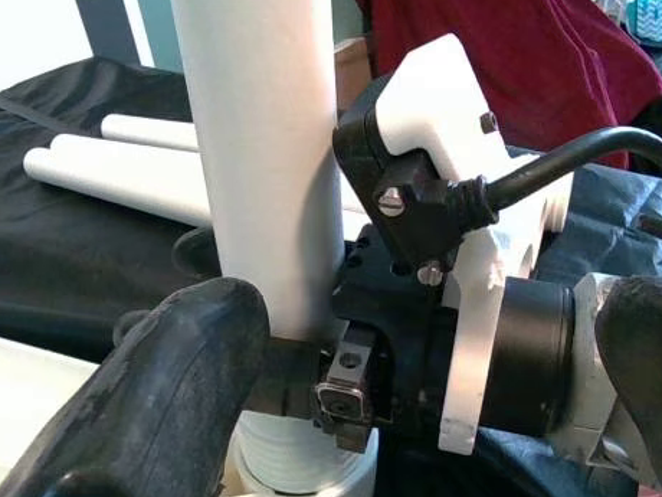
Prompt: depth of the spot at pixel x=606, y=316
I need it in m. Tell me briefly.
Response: Maybe 0.096 metres.

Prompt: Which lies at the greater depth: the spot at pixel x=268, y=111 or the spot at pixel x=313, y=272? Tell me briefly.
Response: The spot at pixel x=313, y=272, by depth.

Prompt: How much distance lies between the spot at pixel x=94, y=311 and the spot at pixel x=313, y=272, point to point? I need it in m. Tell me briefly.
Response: About 0.185 metres apart.

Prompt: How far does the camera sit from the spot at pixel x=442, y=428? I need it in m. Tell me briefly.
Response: About 0.158 metres from the camera.

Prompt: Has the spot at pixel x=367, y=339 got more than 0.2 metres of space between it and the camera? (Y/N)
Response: N

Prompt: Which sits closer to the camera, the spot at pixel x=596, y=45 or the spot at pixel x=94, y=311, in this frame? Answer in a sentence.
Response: The spot at pixel x=94, y=311 is closer.

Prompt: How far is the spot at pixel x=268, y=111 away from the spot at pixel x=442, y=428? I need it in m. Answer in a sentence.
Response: That's roughly 0.097 metres.

